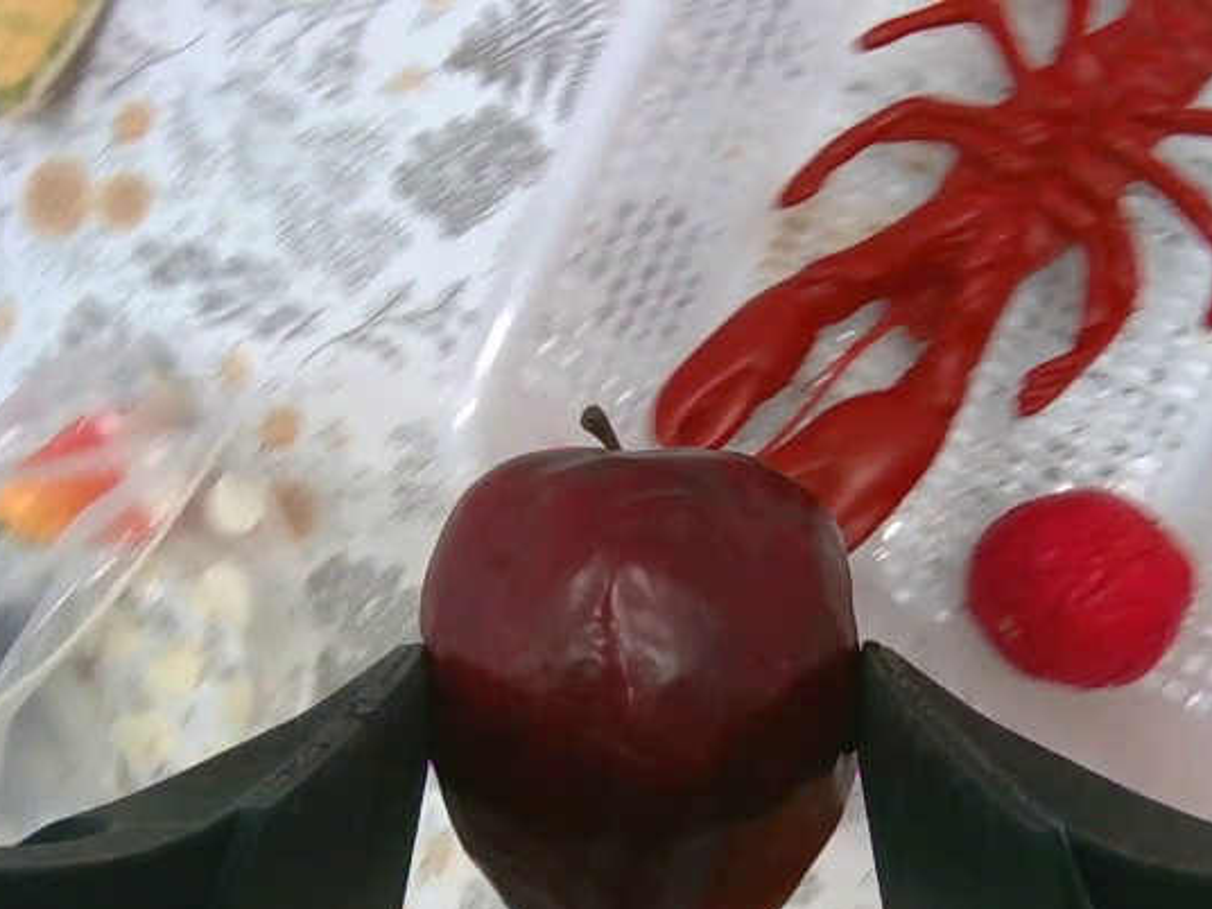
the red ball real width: 64 mm.
